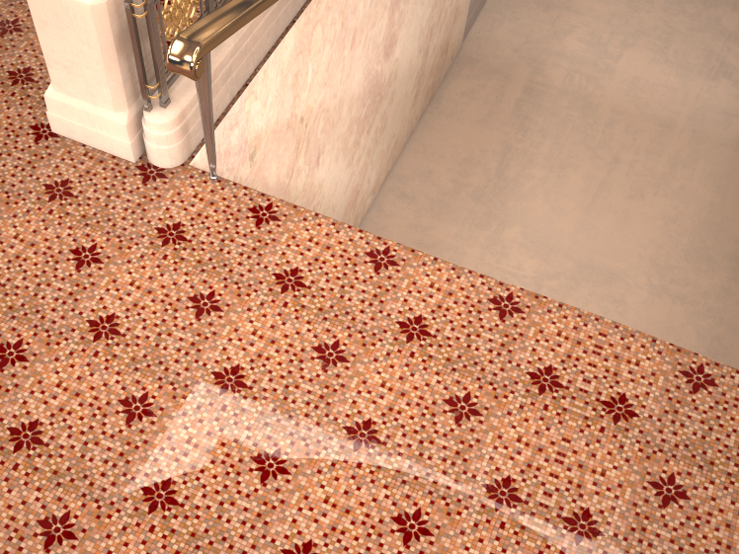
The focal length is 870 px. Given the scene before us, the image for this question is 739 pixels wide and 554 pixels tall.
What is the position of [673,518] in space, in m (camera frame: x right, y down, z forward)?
(1.12, 0.89, 3.15)

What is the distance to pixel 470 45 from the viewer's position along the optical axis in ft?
30.9

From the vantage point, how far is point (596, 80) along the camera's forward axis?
922 cm

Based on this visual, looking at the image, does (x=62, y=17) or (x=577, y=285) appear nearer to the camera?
(x=62, y=17)

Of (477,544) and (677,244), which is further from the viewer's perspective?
(677,244)

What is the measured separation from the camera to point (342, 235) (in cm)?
386

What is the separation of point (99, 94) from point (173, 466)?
1.67 meters

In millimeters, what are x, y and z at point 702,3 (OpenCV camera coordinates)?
(3681, -2996, 10123)

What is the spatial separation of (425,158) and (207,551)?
5918 mm

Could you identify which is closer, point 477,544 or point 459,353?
point 477,544

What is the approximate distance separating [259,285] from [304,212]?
448 millimetres

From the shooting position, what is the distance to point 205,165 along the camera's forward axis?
4.23m

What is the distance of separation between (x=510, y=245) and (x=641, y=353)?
4267 millimetres

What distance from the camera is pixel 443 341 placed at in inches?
140

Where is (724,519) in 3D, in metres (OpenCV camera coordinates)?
(1.31, 0.90, 3.17)

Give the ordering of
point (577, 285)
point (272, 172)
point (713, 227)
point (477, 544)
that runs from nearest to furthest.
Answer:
point (477, 544) < point (272, 172) < point (577, 285) < point (713, 227)

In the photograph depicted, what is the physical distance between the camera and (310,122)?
217 inches

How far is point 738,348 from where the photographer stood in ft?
24.0

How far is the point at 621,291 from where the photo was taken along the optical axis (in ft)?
24.9

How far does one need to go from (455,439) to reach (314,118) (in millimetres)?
2860

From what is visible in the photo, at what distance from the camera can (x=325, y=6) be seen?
199 inches

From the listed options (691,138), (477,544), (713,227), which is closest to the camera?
(477,544)

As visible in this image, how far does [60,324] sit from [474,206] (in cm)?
516
